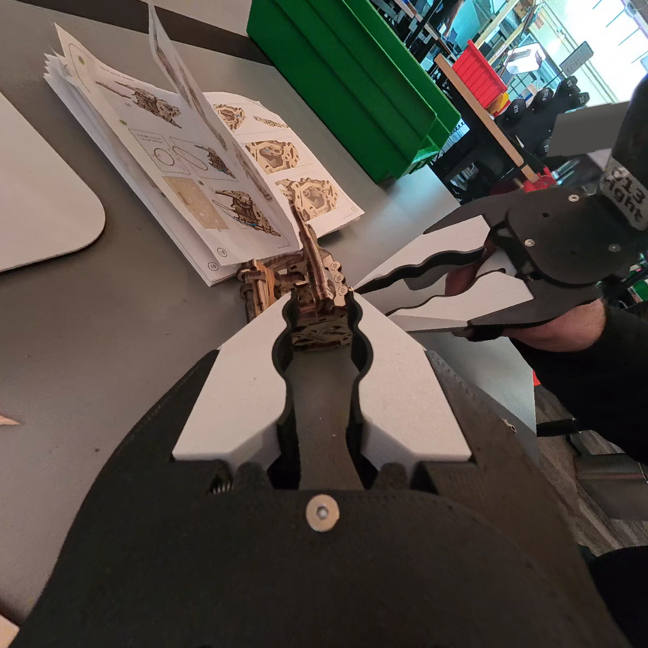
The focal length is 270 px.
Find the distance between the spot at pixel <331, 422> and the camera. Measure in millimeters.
approx. 174 millimeters
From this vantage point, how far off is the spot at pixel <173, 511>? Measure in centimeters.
approx. 5.3 centimeters
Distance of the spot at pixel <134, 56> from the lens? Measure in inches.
approx. 8.7 inches
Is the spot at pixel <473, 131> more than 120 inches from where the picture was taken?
nope
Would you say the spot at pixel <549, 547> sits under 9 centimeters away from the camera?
yep
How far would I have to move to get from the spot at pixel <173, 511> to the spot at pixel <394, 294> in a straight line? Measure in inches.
approx. 10.3 inches
